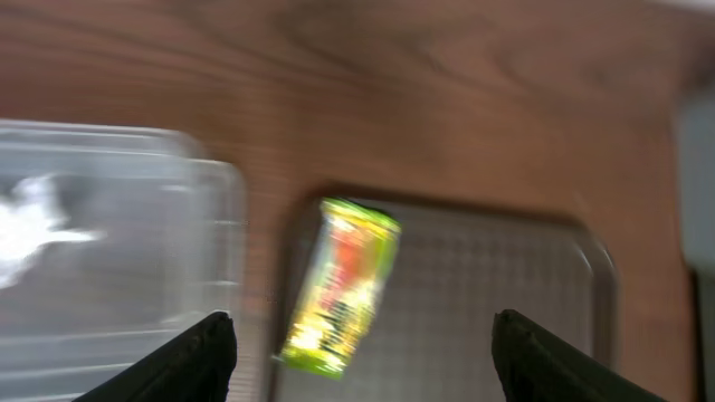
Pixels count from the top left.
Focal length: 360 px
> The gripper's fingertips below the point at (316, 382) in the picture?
no
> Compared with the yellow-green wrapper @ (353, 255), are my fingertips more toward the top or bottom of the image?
bottom
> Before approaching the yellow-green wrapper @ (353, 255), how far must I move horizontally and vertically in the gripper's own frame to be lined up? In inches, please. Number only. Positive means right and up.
-0.2, -3.6
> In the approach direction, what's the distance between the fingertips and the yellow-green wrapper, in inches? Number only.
6.5
